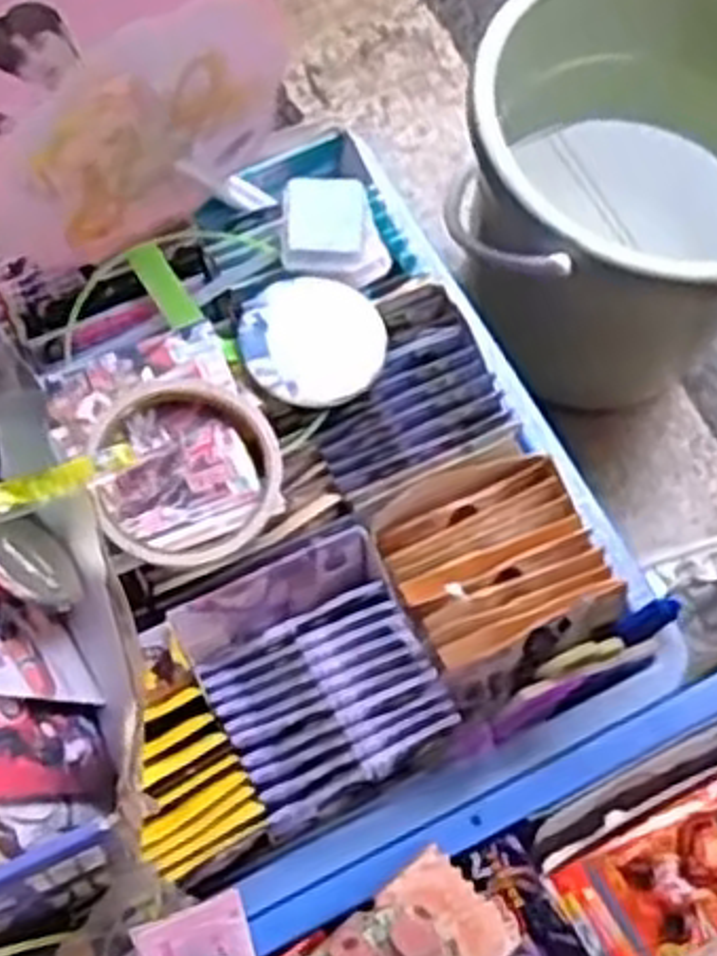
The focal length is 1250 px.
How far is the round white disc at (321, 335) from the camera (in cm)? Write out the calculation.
Edge pixels: (236, 341), (388, 341)
True size ≈ 7.6 cm
Size in pixels = 388 − 236 = 152 px
Distance from the camera = focal length × true size ÷ size in pixels = 1250 × 7.6 ÷ 152 = 62.5 cm
